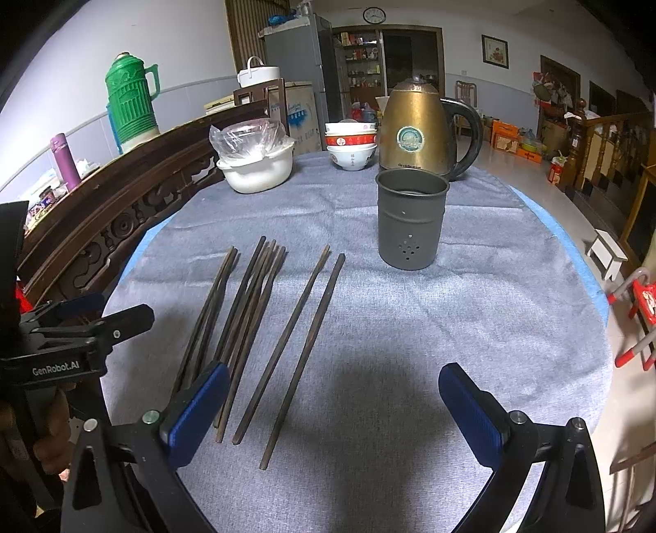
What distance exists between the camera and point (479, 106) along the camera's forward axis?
9.278 feet

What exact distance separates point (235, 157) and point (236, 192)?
4.22 inches

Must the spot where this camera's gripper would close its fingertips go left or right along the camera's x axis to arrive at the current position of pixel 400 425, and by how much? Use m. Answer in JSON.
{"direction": "right", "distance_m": 0.054}

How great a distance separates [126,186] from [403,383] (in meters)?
0.624

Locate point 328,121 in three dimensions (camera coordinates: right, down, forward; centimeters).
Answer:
(-3.9, -192.0, 241.8)

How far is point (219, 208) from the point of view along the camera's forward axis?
1.591ft

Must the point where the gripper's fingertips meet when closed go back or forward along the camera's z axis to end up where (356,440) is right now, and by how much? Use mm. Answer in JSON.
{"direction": "forward", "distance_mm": 43}

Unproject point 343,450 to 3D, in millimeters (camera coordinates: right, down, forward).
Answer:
(9, 125, 167)

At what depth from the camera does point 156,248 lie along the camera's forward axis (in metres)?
0.409

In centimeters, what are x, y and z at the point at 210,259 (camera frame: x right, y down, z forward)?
(-18.8, -4.6, 35.5)

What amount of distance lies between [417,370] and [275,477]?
15.2 centimetres

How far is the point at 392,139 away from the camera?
41.4 centimetres

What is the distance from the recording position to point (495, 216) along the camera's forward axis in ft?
1.187

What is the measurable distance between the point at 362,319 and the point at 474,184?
1.453ft

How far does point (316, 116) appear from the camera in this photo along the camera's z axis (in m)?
2.204

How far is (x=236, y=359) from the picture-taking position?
0.233m

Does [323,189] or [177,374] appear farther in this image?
[323,189]

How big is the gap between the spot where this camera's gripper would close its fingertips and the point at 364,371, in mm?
97

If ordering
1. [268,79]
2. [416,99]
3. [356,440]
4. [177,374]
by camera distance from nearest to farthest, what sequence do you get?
[356,440] → [177,374] → [416,99] → [268,79]

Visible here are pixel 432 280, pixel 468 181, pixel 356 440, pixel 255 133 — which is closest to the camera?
pixel 356 440

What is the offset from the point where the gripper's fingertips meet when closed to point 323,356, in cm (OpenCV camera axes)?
(-0.9, 2.6, 10.0)

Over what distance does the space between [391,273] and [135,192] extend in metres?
0.565

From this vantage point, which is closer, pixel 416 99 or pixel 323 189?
pixel 416 99

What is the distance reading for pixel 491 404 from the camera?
66mm

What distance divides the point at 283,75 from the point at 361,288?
302.8 cm

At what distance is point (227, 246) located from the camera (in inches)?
14.74

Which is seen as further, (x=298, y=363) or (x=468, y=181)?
(x=468, y=181)
